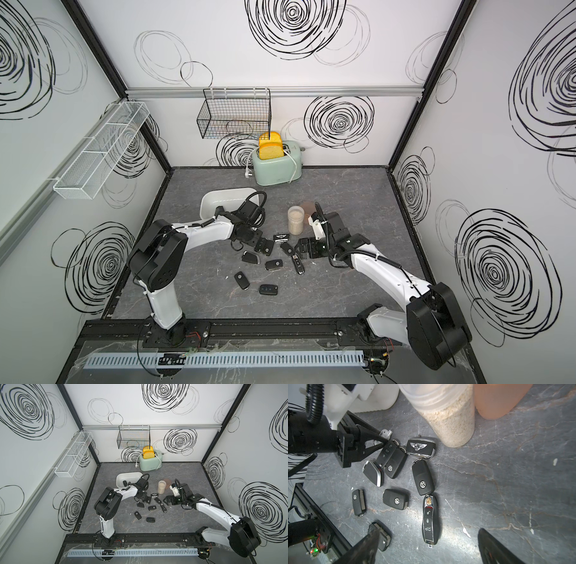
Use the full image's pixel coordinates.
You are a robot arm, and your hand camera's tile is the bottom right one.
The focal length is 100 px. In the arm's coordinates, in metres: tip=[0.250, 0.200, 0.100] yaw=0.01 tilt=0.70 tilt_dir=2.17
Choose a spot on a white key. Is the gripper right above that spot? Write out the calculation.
White key: pixel (385, 433)
Where the gripper would land: (451, 509)
Gap right in the picture ≈ -0.159 m
Gap up in the picture ≈ 0.158 m
Picture right, in the arm's axes = (cos(yaw), sin(yaw)) = (cos(0.01), sin(0.01)) = (1.000, 0.010)
Picture up, in the arm's axes = (-sin(yaw), cos(yaw)) = (-0.010, 1.000)
Move = gap right · picture right + gap up · picture up = -0.159 · (1.000, 0.010) + 0.158 · (-0.010, 1.000) = (-0.161, 0.156) m
New position = tip + move = (0.250, 0.200) + (-0.161, 0.156) = (0.089, 0.356) m
Distance to move = √((-0.161)² + 0.156²) = 0.224 m
Lined up (within 0.02 m)? 0.224 ≥ 0.02, so no
